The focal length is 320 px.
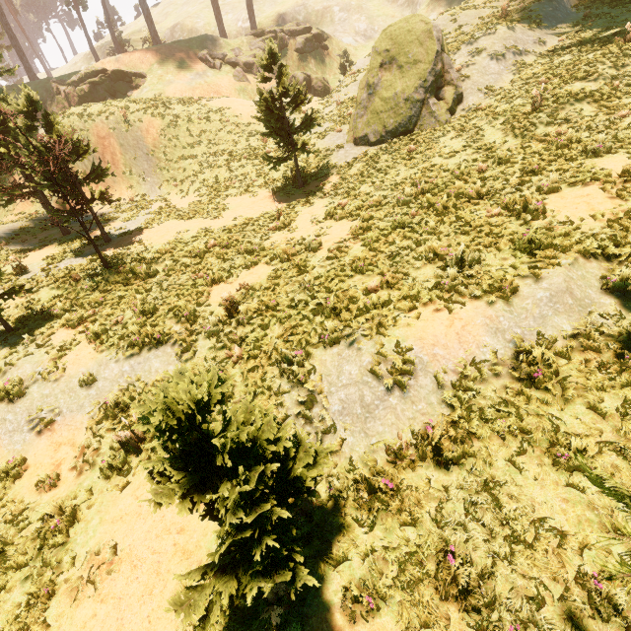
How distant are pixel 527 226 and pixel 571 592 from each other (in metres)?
6.76

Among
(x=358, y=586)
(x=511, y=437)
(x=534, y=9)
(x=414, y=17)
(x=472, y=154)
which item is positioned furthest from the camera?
(x=534, y=9)

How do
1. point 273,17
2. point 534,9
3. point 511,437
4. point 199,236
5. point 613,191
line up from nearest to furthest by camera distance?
point 511,437 → point 613,191 → point 199,236 → point 534,9 → point 273,17

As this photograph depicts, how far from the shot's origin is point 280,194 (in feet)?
56.7

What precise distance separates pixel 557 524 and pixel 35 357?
12256 mm

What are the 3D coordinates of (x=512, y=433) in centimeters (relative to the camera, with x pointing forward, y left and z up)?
(469, -292, -175)

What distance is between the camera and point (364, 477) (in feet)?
16.2

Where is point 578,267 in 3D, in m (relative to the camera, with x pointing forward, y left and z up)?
(5.91, -4.92, 0.90)

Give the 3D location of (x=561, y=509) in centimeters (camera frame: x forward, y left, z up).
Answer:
(393, -306, -241)

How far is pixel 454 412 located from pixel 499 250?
13.0ft

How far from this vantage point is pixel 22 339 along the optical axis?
9586mm

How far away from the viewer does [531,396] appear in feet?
15.9

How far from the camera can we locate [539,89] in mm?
12547

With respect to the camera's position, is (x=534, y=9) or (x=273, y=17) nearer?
(x=534, y=9)

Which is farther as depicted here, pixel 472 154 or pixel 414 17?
pixel 414 17

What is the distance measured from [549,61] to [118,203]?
2661 centimetres

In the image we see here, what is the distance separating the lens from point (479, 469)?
4.45 metres

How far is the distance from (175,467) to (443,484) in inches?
144

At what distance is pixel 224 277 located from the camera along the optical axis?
417 inches

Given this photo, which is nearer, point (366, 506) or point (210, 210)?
point (366, 506)

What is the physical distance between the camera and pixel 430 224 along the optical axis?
847cm

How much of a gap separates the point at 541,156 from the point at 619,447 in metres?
9.22

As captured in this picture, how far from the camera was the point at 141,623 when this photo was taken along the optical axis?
4418 mm
